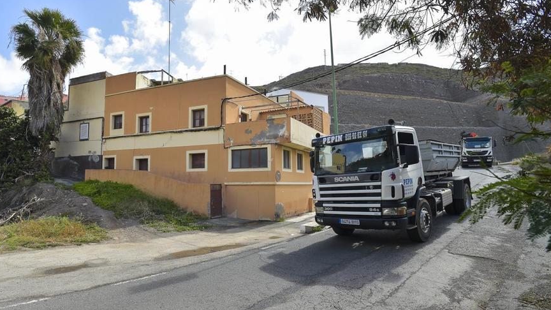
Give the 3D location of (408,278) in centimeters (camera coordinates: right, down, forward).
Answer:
(227, 210, 537)

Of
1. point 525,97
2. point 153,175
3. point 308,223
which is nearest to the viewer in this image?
point 525,97

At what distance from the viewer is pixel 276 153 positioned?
15376 millimetres

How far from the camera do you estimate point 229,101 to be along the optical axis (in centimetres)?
1728

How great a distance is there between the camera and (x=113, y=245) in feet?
33.3

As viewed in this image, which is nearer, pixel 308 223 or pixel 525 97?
pixel 525 97

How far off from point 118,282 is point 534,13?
25.9ft

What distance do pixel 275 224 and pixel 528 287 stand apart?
9.96 metres

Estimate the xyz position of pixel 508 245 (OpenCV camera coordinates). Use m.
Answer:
(5.40, 2.11, 7.32)

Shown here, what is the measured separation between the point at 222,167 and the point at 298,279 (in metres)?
11.6

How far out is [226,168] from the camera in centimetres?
1646

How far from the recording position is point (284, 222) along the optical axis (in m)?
14.5

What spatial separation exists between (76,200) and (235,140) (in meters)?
8.00

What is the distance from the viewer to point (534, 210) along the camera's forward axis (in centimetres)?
259

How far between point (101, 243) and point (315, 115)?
13.8 m

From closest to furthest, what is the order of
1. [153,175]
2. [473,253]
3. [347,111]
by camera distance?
[473,253] < [153,175] < [347,111]

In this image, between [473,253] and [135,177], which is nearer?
[473,253]

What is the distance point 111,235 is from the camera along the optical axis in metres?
11.7

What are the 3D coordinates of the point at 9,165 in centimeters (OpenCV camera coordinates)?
(-1575, 62, 1858)

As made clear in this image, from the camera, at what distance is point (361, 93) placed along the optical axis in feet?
244

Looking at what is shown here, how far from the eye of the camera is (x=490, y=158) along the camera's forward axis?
24911 mm

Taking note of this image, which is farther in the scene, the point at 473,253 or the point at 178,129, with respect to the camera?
the point at 178,129

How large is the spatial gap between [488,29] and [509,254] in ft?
15.8
